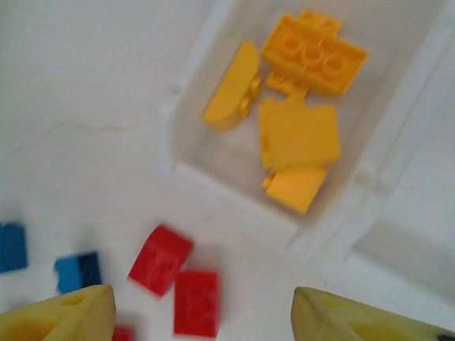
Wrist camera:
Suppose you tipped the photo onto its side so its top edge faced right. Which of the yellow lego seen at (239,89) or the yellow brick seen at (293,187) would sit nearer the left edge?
The yellow brick
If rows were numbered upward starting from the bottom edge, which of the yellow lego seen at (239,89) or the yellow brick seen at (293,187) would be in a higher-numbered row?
The yellow lego
